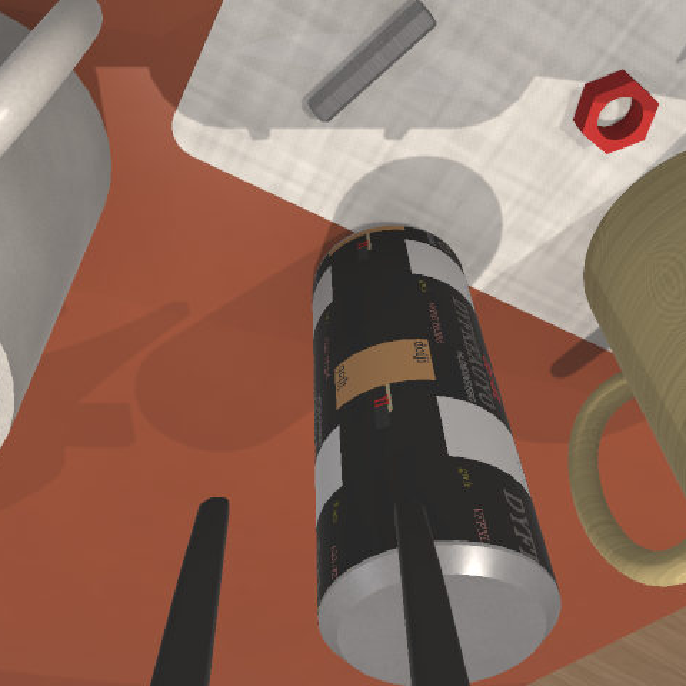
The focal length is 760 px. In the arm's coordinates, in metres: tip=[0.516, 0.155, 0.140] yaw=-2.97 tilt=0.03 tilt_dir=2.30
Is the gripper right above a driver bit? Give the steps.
Driver bit: pixel (372, 62)
Going straight down, the gripper lands at: (308, 197)
Gap right in the image ≈ 0.017 m
Gap up in the image ≈ 0.046 m
Image right, in the arm's axes = (cos(yaw), sin(yaw)) = (cos(-2.97), sin(-2.97)) = (-0.985, -0.171)
Image up, in the arm's axes = (-sin(yaw), cos(yaw)) = (0.171, -0.985)
Move = gap right × image right + gap up × image up = 0.017 × (-0.985, -0.171) + 0.046 × (0.171, -0.985) = (-0.009, -0.048) m
New position = tip + move = (0.516, 0.155) + (-0.009, -0.048) = (0.507, 0.107) m
Length of the move = √((-0.009)² + (-0.048)²) = 0.049 m
Lined up (within 0.02 m)? 0.049 ≥ 0.02, so no
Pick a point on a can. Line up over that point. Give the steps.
Can: pixel (423, 446)
Going straight down, the gripper lands at: (308, 197)
Gap right in the image ≈ 0.025 m
Gap up in the image ≈ -0.008 m
Image right, in the arm's axes = (cos(yaw), sin(yaw)) = (cos(-2.97), sin(-2.97)) = (-0.985, -0.171)
Image up, in the arm's axes = (-sin(yaw), cos(yaw)) = (0.171, -0.985)
Move = gap right × image right + gap up × image up = 0.025 × (-0.985, -0.171) + (-0.008) × (0.171, -0.985) = (-0.026, 0.004) m
New position = tip + move = (0.516, 0.155) + (-0.026, 0.004) = (0.490, 0.159) m
Length of the move = √((-0.026)² + 0.004²) = 0.026 m
Lined up already (within 0.02 m)? 0.026 ≥ 0.02, so no
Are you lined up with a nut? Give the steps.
Nut: pixel (623, 127)
Going straight down, the gripper lands at: (308, 197)
Gap right in the image ≈ 0.094 m
Gap up in the image ≈ 0.025 m
Image right, in the arm's axes = (cos(yaw), sin(yaw)) = (cos(-2.97), sin(-2.97)) = (-0.985, -0.171)
Image up, in the arm's axes = (-sin(yaw), cos(yaw)) = (0.171, -0.985)
Move = gap right × image right + gap up × image up = 0.094 × (-0.985, -0.171) + 0.025 × (0.171, -0.985) = (-0.088, -0.041) m
New position = tip + move = (0.516, 0.155) + (-0.088, -0.041) = (0.428, 0.114) m
Length of the move = √((-0.088)² + (-0.041)²) = 0.097 m
Lined up (within 0.02 m)? 0.097 ≥ 0.02, so no
